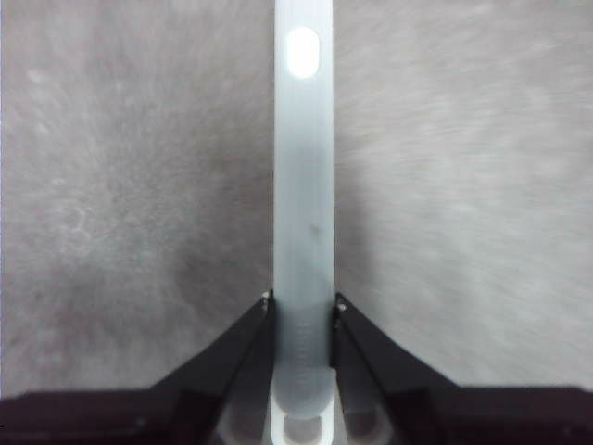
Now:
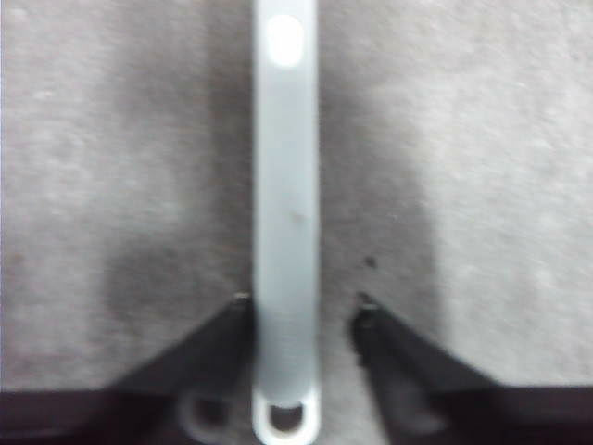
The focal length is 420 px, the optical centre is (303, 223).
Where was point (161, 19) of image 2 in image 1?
[142, 126]
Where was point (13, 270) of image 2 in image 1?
[34, 304]
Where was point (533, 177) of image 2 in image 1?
[414, 221]
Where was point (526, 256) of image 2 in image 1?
[412, 278]
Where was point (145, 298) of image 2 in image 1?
[128, 320]
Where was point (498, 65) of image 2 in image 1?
[386, 143]
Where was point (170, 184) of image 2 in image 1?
[146, 239]
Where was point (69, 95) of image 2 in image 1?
[77, 181]
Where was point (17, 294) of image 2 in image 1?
[36, 321]
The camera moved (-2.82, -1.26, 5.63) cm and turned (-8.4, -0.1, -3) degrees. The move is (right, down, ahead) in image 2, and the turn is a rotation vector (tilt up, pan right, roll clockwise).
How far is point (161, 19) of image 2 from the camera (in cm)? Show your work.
Match in image 1: (142, 126)
Lens distortion: small
Corrected for the turn = (142, 126) rotated by (8.4, 0.1, 3) degrees = (142, 50)
Disparity in y = 50 - 19 = 31 px
Pixels from centre = 50 - 223 = -173 px
Depth = (focal length · move down - pixels from centre · move ahead) / disparity = (420 · (-1.26) - (-173) · 5.63) / 31 = (-529.2 - (-973.99)) / 31 = 444.79 / 31 = 14.3 cm
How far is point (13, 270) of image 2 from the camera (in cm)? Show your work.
Match in image 1: (34, 304)
Lens distortion: small
Corrected for the turn = (34, 304) rotated by (8.4, 0.1, 3) degrees = (37, 228)
Disparity in y = 228 - 270 = -42 px
Pixels from centre = 228 - 223 = 5 px
Depth = (focal length · move down - pixels from centre · move ahead) / disparity = (420 · (-1.26) - 5 · 5.63) / (-42) = (-529.2 - 28.15) / (-42) = -557.35 / (-42) = 13.3 cm
